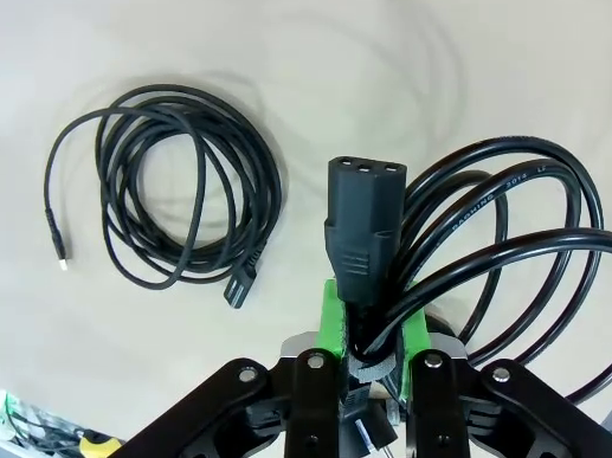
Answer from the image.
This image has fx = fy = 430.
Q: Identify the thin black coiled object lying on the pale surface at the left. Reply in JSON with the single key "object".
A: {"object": "cable"}
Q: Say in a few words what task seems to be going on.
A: Picking up or sorting cables
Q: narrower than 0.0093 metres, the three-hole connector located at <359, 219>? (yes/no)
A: no
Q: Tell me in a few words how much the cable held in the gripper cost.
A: Can't tell from the photo
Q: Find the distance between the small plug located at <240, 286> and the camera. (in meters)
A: 0.291 metres
